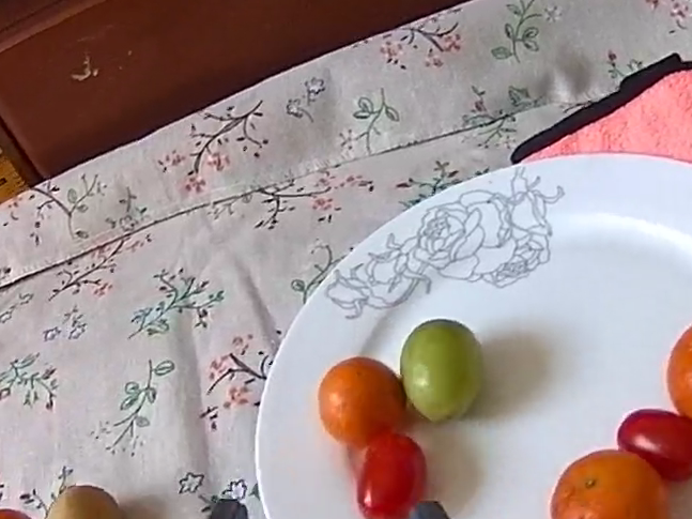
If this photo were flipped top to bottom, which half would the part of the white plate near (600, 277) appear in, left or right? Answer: right
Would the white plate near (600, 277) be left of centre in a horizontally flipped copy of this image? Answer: yes
